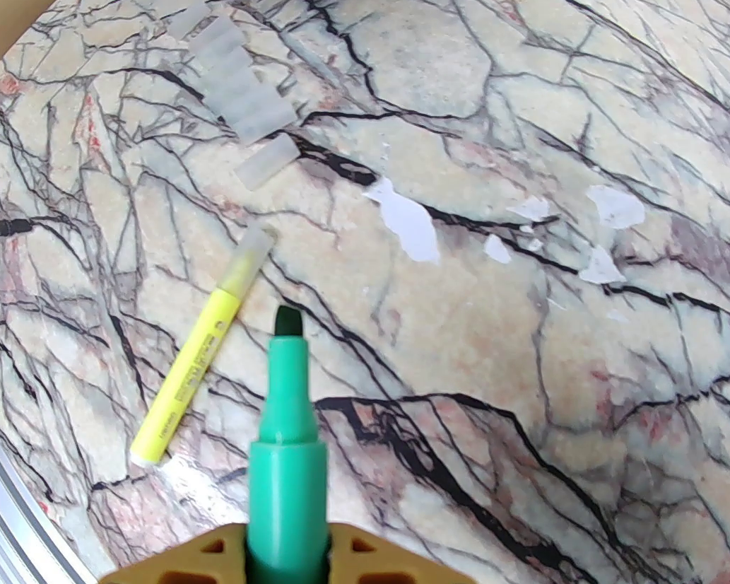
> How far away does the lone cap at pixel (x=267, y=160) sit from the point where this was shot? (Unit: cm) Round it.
26 cm
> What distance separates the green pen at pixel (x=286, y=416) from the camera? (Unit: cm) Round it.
8 cm
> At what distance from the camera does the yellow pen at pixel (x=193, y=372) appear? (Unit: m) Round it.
0.21 m
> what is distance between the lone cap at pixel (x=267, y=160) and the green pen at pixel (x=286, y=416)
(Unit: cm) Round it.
20 cm
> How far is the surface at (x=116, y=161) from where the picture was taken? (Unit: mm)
274 mm
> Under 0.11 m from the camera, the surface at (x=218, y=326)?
no
